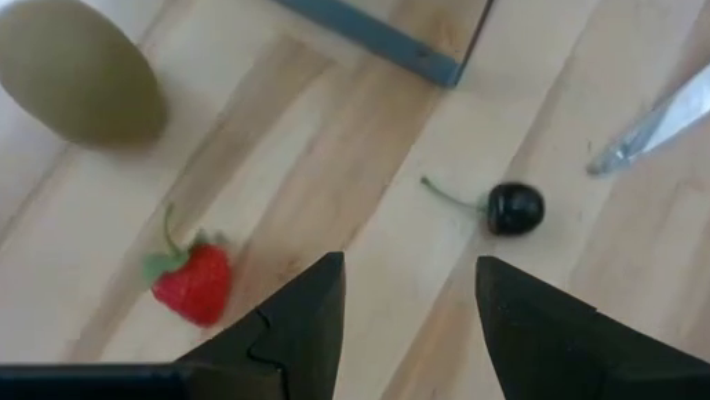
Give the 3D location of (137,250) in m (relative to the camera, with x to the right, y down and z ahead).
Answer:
(-0.099, 0.023, 0.206)

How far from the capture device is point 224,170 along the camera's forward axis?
0.21 m

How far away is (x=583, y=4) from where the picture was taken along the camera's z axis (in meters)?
0.22

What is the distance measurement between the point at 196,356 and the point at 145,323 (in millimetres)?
160

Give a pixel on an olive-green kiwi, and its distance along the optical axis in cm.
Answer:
(75, 69), 17.7 cm

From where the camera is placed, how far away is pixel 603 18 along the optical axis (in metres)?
0.22

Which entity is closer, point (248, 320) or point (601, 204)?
point (248, 320)

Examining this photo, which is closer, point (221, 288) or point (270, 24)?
point (221, 288)

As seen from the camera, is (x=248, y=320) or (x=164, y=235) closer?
(x=248, y=320)

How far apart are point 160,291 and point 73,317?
6.0 centimetres

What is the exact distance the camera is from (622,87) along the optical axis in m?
0.21

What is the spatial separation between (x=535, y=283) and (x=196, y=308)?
0.453ft

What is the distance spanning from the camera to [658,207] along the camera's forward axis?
200 mm

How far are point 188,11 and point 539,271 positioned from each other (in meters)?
0.21

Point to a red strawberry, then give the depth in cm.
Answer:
(195, 282), 17.7 cm

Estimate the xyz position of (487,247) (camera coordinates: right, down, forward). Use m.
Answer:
(0.060, 0.021, 0.200)

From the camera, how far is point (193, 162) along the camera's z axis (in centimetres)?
21.2

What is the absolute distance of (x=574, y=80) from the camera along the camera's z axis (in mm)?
211

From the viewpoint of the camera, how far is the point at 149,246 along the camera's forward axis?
20.6 centimetres

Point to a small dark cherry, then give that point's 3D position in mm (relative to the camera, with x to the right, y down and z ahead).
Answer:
(513,207), at (67, 3, 185)
